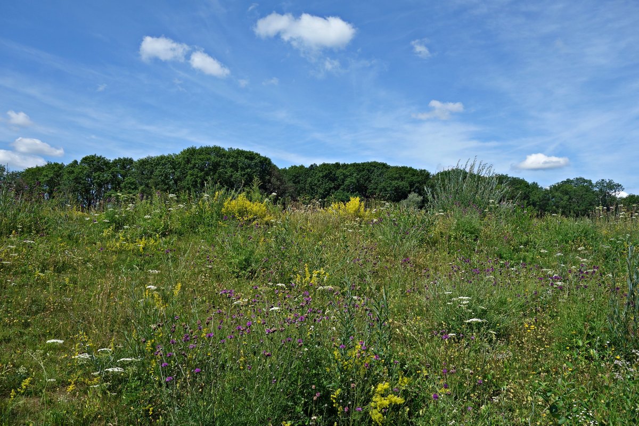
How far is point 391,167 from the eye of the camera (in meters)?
41.7

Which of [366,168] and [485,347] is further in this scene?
[366,168]

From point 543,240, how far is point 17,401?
28.7 ft

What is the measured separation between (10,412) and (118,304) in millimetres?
1479

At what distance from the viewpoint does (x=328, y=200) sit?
12992 mm

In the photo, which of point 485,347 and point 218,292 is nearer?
point 485,347

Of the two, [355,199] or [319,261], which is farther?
[355,199]

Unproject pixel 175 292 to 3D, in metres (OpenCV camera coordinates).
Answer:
(-1.39, 0.77, 3.54)

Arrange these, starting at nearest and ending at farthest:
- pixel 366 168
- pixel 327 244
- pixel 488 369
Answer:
pixel 488 369
pixel 327 244
pixel 366 168

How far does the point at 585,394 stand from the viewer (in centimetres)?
280

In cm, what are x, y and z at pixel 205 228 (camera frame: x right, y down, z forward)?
(-240, 33, 771)

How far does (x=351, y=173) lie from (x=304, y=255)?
37.1 meters

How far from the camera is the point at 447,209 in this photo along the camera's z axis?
380 inches

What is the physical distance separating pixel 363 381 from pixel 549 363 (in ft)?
6.34

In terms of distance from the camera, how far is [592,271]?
5.10 m

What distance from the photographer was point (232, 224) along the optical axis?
720cm

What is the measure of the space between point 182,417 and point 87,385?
4.71 ft

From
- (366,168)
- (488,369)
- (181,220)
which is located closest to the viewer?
(488,369)

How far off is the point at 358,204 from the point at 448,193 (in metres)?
3.17

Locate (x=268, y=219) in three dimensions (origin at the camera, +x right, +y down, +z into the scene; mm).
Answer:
(-1178, 142, 8461)

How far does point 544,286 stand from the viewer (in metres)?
4.97

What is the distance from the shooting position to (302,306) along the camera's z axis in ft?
11.0

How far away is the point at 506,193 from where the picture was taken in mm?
11570
